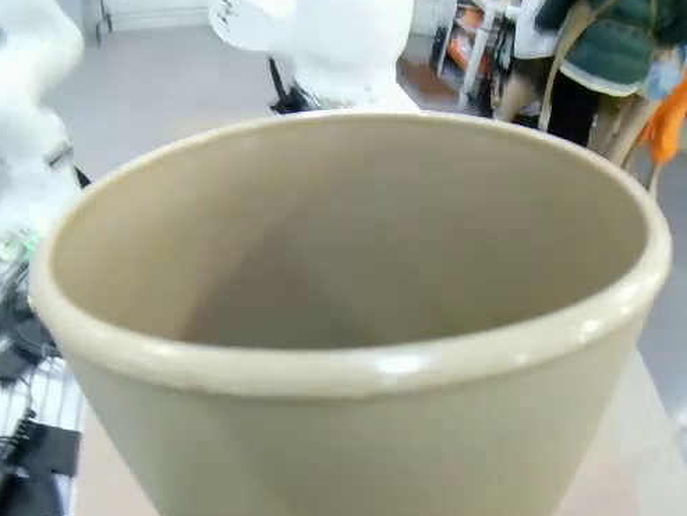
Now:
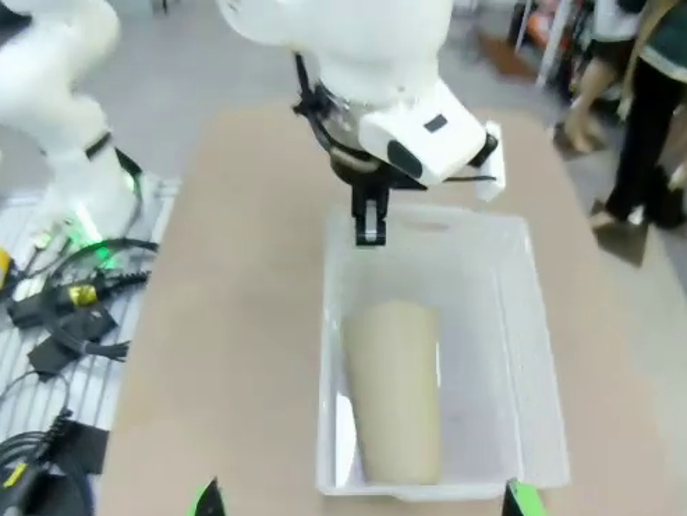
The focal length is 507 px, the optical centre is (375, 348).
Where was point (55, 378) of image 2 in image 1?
[14, 383]
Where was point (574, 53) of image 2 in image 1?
[495, 72]
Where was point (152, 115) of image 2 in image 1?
[85, 140]
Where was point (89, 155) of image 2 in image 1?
[51, 165]
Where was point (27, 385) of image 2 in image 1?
out of view
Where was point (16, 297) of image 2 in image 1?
out of view
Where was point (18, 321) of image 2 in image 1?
out of view
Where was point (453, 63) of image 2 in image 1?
hidden
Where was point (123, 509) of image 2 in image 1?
[102, 492]
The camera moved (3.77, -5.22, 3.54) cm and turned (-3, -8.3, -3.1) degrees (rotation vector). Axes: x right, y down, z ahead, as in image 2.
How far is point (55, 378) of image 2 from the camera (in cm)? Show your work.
Same point in image 1: (14, 383)
Lens distortion: too large to triangulate
Estimated depth ~ 63.9 cm
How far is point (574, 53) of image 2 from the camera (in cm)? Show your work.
Same point in image 1: (495, 72)
Lens distortion: too large to triangulate
Estimated depth ~ 230.3 cm
